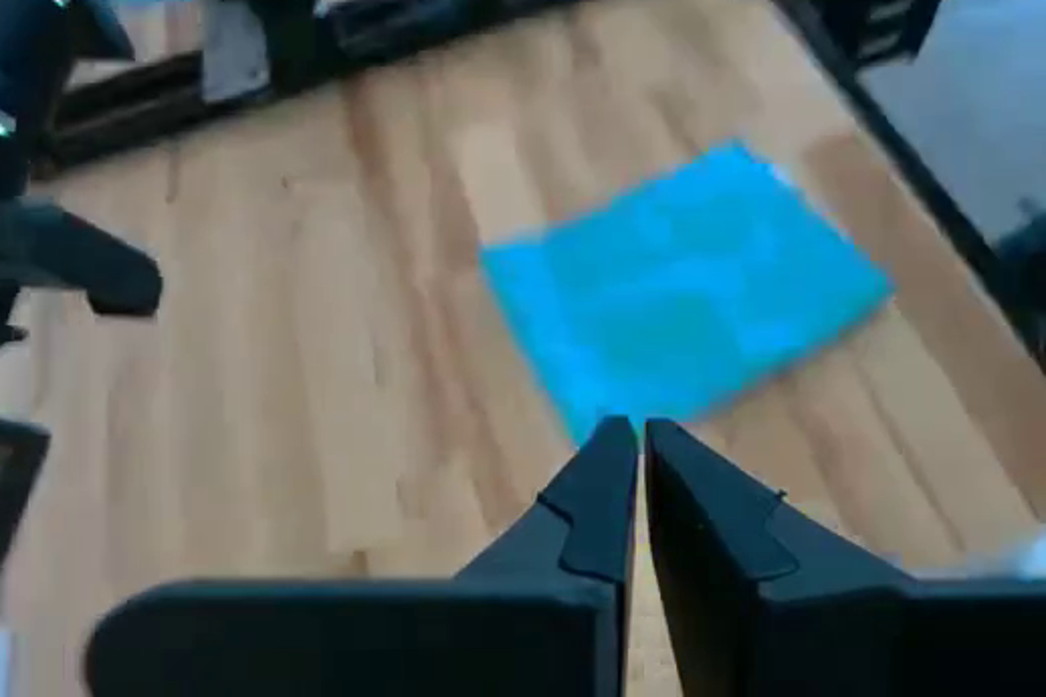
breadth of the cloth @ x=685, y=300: 8.1 in.
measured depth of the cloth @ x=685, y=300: 15.7 in.
